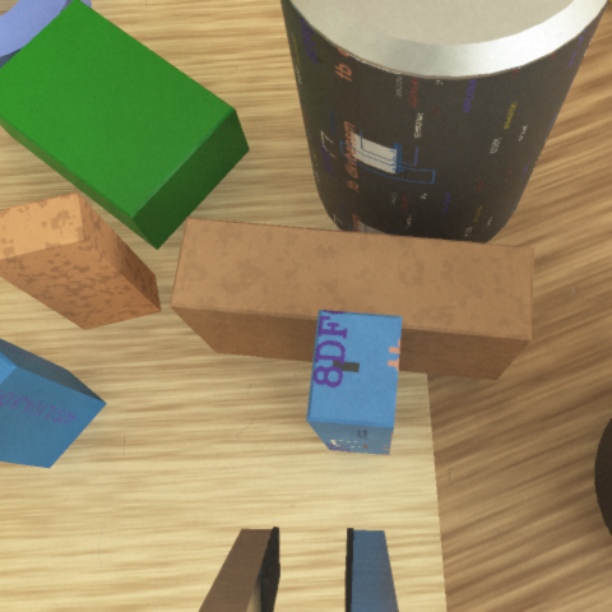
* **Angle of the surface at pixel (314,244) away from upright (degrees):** 90
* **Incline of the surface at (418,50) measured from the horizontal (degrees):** 45
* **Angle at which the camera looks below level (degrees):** 72
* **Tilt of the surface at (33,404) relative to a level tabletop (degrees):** 90
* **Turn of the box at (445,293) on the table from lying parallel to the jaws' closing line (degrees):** 5
